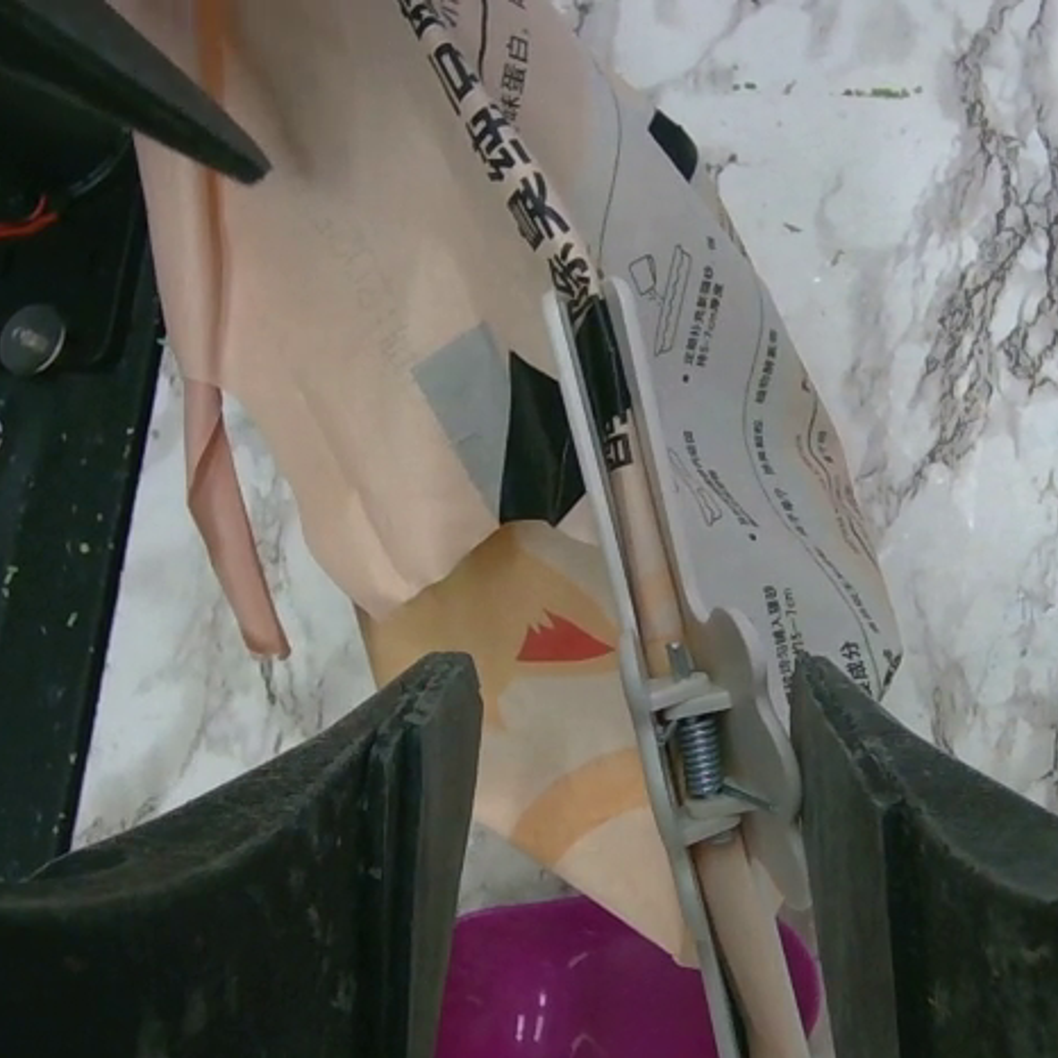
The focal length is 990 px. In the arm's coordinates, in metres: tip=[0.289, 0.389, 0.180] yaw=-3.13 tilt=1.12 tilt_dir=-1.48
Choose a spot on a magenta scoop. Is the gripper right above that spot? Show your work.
Magenta scoop: at (577, 1009)
Where the gripper would land: (636, 678)
Offset right in the picture ≈ -0.049 m
Offset up in the picture ≈ -0.077 m
Picture right, in the arm's axes = (cos(yaw), sin(yaw)) = (cos(-3.13), sin(-3.13)) = (-1.000, -0.012)
Picture up, in the arm's axes = (-sin(yaw), cos(yaw)) = (0.012, -1.000)
Move = offset right × picture right + offset up × picture up = -0.049 × (-1.000, -0.012) + (-0.077) × (0.012, -1.000) = (0.048, 0.078) m
Target = tip + move = (0.289, 0.389) + (0.048, 0.078) = (0.337, 0.467) m
Length of the move = √(0.048² + 0.078²) = 0.092 m
Lined up (within 0.02 m)? 0.092 ≥ 0.02, so no
